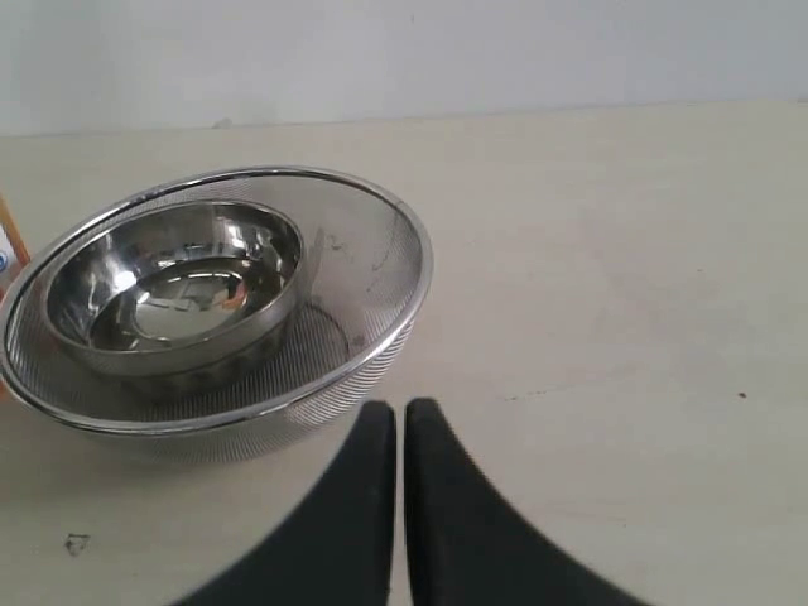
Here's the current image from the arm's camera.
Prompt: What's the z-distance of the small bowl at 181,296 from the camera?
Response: approx. 37 centimeters

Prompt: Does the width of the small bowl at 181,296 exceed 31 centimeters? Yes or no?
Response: no

